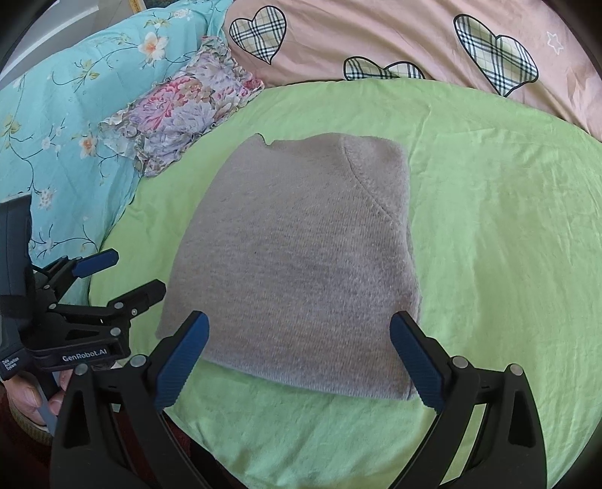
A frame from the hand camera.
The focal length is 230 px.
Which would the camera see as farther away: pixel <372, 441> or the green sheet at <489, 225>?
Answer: the green sheet at <489, 225>
